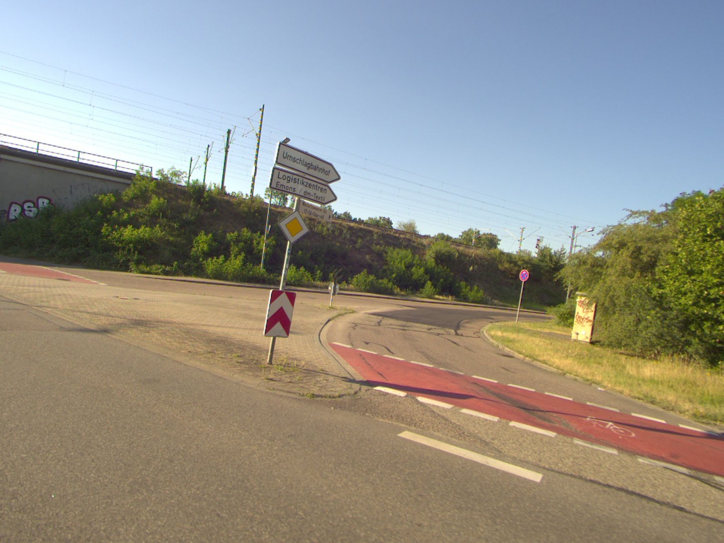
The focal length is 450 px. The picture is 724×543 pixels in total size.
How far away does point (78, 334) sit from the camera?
7642 mm

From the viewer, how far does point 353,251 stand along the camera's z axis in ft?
135

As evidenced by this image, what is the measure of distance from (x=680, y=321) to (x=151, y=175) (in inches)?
1378

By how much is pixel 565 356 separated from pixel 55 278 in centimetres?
1920

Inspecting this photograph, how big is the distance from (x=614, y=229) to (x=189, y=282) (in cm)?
2066

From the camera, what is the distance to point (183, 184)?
35816 mm

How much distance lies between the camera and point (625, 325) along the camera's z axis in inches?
631

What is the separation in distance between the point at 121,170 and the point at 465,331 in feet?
100

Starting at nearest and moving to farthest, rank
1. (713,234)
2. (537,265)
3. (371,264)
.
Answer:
(713,234)
(371,264)
(537,265)

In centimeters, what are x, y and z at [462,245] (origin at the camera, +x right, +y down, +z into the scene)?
(1240, -305, 5647)

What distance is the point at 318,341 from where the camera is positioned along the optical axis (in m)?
10.8

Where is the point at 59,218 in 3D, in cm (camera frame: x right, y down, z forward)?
(-1939, -326, 2777)

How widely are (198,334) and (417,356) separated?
5.24 meters

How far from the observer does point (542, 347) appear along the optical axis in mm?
15623

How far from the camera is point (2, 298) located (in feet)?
34.1

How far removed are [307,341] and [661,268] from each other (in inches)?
472

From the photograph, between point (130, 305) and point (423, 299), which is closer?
point (130, 305)

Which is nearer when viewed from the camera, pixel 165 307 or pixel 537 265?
pixel 165 307

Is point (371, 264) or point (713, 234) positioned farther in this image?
point (371, 264)

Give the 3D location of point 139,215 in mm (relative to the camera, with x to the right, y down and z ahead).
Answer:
(-15508, -3743, 30446)

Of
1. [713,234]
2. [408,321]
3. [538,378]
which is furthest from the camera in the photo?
[408,321]

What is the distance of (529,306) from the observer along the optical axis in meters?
46.4

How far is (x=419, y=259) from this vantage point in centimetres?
4594
